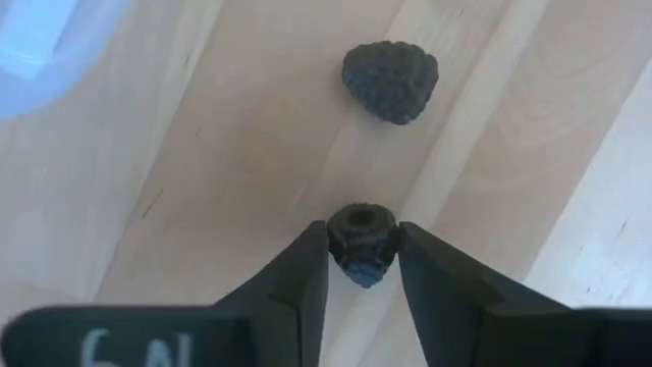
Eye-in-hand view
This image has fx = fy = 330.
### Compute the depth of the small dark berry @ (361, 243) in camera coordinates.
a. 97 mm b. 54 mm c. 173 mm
a.

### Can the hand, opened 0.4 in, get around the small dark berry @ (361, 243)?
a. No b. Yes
a.

